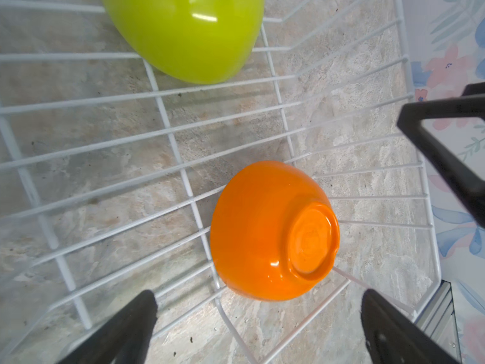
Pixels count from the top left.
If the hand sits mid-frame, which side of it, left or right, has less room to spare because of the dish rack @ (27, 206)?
Left

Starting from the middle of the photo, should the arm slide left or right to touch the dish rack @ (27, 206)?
Left

